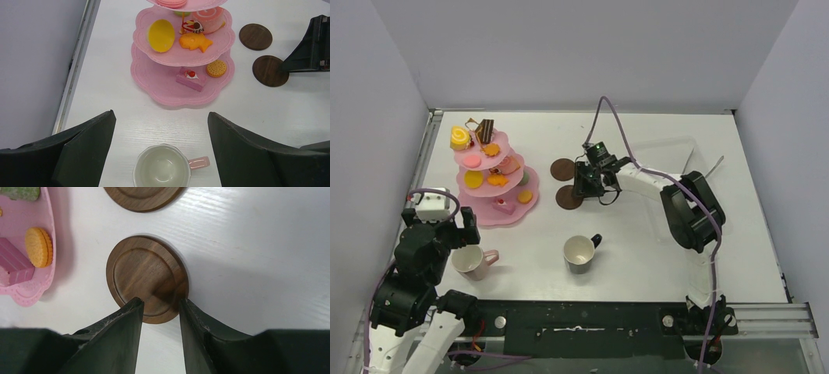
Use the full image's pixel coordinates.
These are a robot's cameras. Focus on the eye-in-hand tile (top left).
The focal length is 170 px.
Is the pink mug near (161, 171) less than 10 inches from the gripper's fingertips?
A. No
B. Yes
B.
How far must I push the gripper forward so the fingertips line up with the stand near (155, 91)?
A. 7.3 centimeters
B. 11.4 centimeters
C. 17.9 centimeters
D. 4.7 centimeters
C.
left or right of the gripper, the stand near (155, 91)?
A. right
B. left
B.
